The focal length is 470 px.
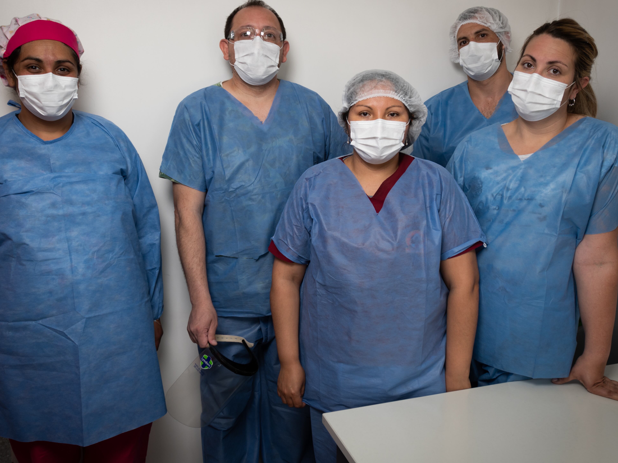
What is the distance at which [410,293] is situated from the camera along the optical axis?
132 centimetres

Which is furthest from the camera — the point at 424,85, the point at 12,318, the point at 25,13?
the point at 424,85

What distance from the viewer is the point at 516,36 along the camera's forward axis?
7.59 ft

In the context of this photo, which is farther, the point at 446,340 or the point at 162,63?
the point at 162,63

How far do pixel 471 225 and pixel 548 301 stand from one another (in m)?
0.33

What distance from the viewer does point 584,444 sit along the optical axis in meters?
1.06

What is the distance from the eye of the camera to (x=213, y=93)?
171 cm

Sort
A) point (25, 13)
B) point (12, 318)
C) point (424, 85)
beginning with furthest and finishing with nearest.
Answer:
point (424, 85), point (25, 13), point (12, 318)

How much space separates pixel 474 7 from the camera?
195 cm

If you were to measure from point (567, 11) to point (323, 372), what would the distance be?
209cm

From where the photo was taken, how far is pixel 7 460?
2.31 metres

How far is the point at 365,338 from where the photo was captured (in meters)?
1.33

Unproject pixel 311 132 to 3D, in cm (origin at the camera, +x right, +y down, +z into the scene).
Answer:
(1, -37, 179)

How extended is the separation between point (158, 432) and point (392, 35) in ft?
6.60

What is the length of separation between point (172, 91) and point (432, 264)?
1.22m

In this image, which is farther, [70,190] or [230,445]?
[230,445]

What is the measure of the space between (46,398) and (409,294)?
3.63 ft

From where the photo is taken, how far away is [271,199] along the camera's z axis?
5.56ft

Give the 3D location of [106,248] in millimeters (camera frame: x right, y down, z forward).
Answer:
(-616, 53, 1419)

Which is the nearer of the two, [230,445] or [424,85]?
[230,445]

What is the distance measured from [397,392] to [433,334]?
0.63 feet

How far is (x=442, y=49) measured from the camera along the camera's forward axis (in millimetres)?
2227

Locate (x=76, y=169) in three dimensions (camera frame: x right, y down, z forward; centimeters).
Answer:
(-71, -19, 141)
